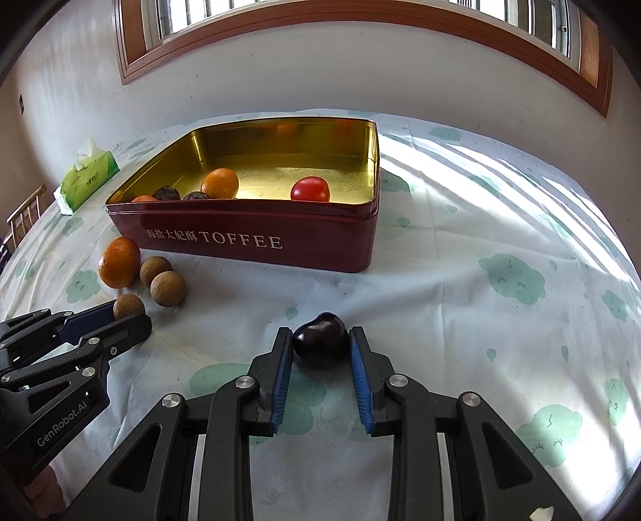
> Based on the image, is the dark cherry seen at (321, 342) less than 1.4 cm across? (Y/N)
N.
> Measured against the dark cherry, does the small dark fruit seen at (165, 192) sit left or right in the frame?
left
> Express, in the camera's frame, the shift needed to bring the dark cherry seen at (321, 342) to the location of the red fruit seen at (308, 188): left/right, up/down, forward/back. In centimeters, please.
0.9 left, 9.6 up, 7.1 forward
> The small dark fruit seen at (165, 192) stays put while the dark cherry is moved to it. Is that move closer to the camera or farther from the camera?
farther
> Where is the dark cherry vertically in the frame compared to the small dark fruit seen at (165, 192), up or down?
down
